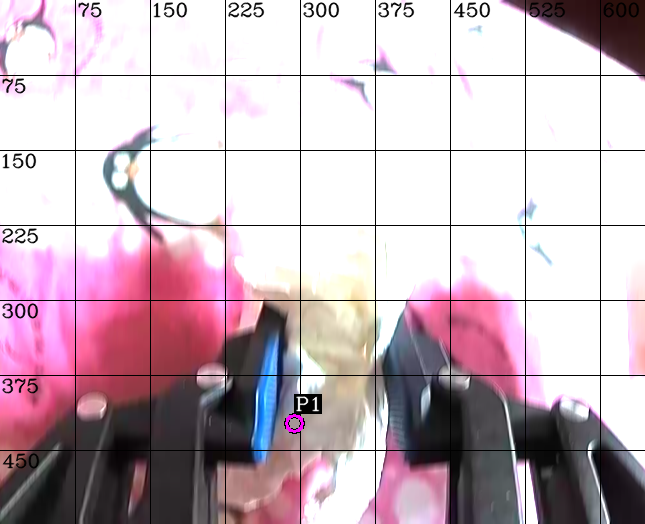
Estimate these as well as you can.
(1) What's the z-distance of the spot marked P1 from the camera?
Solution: 10.2 centimeters
